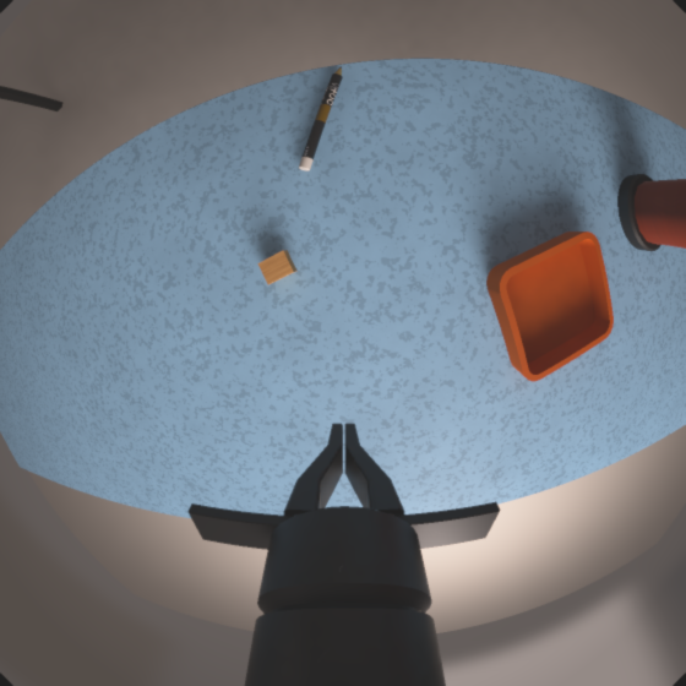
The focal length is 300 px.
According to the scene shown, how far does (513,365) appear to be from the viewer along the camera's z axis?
256 mm

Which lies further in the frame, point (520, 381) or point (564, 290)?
point (520, 381)

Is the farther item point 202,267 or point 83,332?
point 83,332

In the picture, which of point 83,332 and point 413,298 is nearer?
point 413,298

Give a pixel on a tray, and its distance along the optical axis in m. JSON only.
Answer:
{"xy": [551, 303], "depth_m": 0.238}

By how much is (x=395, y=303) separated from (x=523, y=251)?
133 millimetres

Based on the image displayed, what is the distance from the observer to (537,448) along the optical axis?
296 mm

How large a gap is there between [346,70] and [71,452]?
0.718m

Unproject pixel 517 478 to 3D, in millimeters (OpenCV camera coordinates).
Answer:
(228, 177, 312)

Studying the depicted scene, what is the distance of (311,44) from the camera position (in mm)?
781

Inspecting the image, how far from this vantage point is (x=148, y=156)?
0.215 m

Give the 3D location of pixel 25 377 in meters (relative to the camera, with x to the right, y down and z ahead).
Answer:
(-0.610, 0.067, 0.327)

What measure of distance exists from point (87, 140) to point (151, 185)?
1682mm

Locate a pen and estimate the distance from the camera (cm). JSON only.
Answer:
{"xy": [320, 120], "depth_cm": 19.6}

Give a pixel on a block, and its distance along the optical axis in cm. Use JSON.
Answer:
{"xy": [277, 267], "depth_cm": 23.4}

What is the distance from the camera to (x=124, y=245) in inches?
9.69

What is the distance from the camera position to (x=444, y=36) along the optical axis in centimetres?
72.1

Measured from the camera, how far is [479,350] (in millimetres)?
261

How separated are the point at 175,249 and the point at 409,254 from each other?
0.220 metres

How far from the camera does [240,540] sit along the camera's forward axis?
0.345ft
